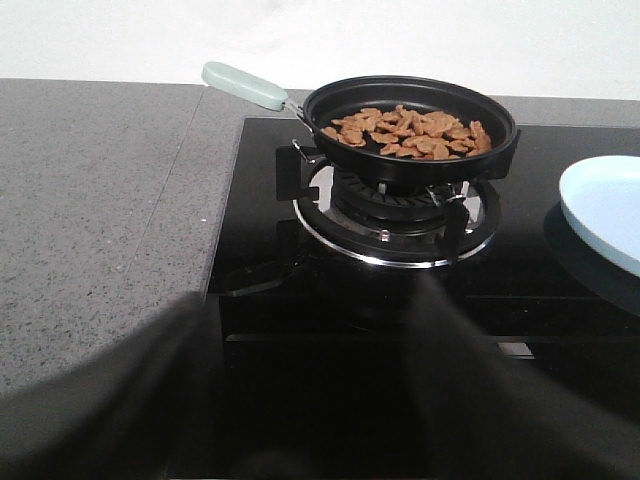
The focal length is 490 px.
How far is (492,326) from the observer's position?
0.328 metres

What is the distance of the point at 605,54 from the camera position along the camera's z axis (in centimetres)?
64.6

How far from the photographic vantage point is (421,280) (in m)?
0.360

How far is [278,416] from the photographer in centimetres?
26.8

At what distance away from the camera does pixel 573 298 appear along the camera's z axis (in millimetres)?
352

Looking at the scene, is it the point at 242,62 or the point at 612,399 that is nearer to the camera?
the point at 612,399

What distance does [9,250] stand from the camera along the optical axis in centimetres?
37.2

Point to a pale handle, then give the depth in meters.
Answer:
(244, 86), 0.361 meters

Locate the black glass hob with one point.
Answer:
[330, 300]

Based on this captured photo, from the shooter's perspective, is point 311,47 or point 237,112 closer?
point 237,112

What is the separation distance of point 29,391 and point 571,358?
31.7cm

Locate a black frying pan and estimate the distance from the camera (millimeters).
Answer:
(411, 121), 411 millimeters

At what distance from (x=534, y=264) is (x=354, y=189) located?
0.150 meters

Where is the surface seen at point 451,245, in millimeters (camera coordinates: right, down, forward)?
(98, 21, 367)

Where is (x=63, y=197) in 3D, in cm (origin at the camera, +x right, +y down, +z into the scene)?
(-22.4, -1.8, 43.0)

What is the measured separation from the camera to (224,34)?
0.614 metres

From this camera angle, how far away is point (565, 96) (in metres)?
0.680

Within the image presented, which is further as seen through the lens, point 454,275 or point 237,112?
point 237,112

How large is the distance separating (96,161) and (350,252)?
276 millimetres

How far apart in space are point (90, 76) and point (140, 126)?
15.7 cm
